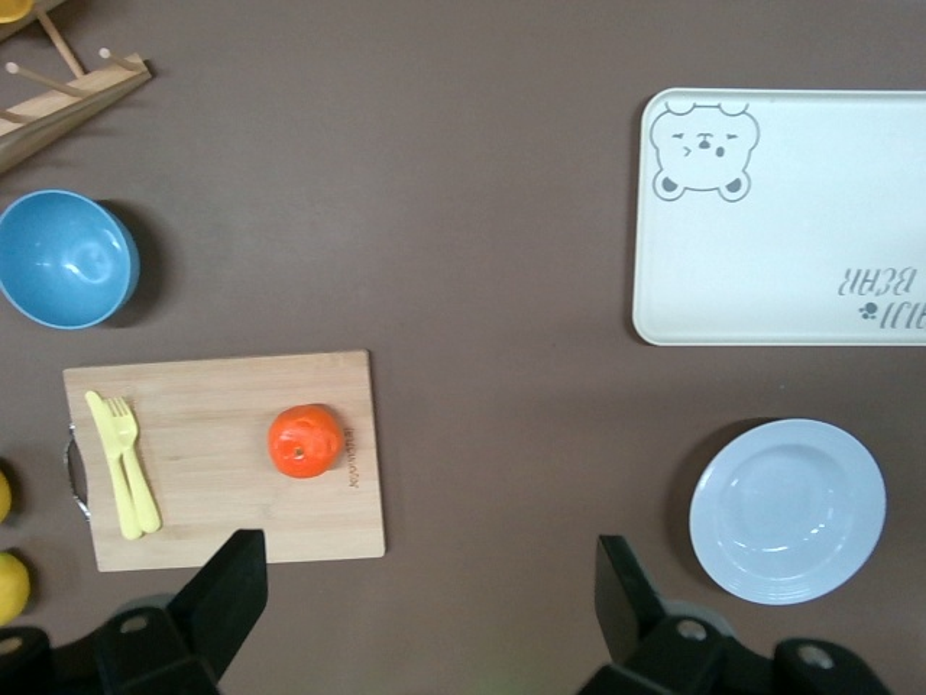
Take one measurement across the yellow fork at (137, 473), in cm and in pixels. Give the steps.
Physical size ≈ 15.4 cm
Opposite edges: (116, 397), (153, 530)
Apparent size = √((153 − 116)² + (530 − 397)²) = 138 px
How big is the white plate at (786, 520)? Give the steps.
Physical size ≈ 22.3 cm
Opposite edges: (718, 582), (858, 442)
Apparent size = √((858 − 718)² + (582 − 442)²) = 198 px
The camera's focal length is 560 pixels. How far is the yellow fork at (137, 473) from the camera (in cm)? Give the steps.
Distance = focal length × physical size ÷ apparent size = 560 × 15.4 ÷ 138 = 62.5 cm
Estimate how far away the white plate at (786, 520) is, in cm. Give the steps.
Distance = focal length × physical size ÷ apparent size = 560 × 22.3 ÷ 198 = 63.1 cm
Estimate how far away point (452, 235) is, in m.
0.599
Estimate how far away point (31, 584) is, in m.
0.655
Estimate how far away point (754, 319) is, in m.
0.614
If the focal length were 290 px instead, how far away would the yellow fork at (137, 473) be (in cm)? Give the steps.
Distance = focal length × physical size ÷ apparent size = 290 × 15.4 ÷ 138 = 32.4 cm
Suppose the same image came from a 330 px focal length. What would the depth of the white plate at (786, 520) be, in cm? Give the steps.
Distance = focal length × physical size ÷ apparent size = 330 × 22.3 ÷ 198 = 37.2 cm
